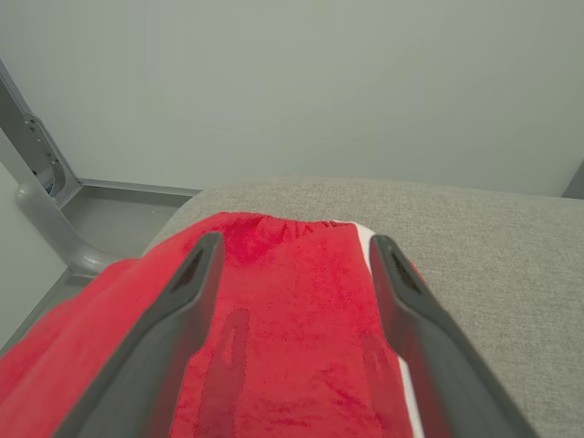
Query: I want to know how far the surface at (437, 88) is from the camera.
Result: 0.485 m.
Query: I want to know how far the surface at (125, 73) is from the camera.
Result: 0.568 m.
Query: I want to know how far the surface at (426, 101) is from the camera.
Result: 0.499 m.
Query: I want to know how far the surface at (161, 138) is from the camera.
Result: 0.647 m.
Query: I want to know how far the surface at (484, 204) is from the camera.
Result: 0.286 m.
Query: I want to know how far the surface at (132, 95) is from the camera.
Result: 0.594 m.
